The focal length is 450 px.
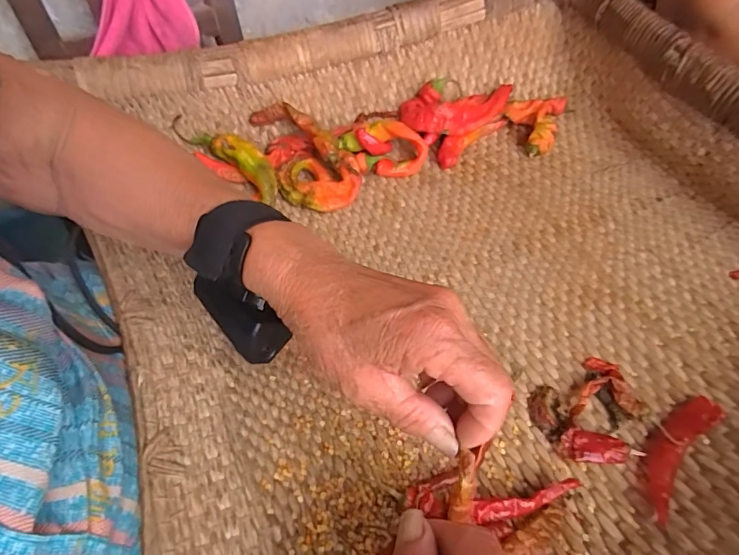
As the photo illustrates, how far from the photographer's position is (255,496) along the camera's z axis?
27.9 cm

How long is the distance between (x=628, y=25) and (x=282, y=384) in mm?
498

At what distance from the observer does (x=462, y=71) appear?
0.528 m

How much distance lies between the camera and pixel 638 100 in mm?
483

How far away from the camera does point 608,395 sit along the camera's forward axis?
0.323m

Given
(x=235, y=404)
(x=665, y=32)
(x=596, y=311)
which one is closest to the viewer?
(x=235, y=404)

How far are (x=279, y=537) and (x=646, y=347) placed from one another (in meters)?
0.303

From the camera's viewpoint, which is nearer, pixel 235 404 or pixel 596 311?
pixel 235 404

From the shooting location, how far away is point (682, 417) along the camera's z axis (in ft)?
1.034

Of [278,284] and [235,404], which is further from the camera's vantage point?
[235,404]

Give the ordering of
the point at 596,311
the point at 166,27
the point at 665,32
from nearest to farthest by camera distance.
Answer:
the point at 596,311 < the point at 665,32 < the point at 166,27

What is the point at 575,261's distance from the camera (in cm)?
40.7

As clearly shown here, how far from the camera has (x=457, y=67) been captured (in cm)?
52.5

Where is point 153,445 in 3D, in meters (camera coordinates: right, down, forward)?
(-0.133, 0.104, 0.282)

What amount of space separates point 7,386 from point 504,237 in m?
0.374

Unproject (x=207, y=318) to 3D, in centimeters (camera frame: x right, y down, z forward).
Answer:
(-12.7, 3.2, 35.5)

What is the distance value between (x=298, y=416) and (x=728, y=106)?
18.27 inches

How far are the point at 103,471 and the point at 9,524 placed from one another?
0.055m

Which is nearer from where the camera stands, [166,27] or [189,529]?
[189,529]

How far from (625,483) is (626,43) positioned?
1.459 ft

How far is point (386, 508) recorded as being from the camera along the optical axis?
280 mm

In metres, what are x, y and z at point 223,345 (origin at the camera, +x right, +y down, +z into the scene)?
(-0.110, 0.052, 0.344)

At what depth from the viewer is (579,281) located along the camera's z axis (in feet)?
1.293
